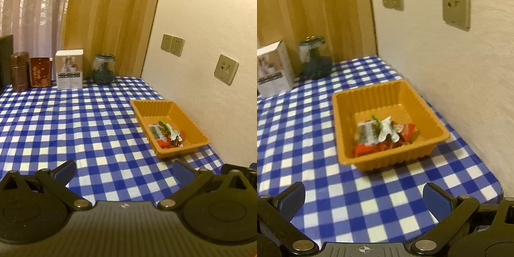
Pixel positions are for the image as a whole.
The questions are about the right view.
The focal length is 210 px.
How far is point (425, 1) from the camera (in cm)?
41.9
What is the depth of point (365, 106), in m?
0.584
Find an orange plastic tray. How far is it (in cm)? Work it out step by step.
Location: (431, 114)
Opposite edges: (334, 135), (435, 114)
Span in pixels = sqrt((435 - 334)**2 + (135 - 114)**2) = 103 px
Real span ~ 21.7 cm
Distance from the camera = focal length * real span / span in pixels = 210 * 21.7 / 103 = 44.2 cm
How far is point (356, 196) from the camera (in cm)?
38.0
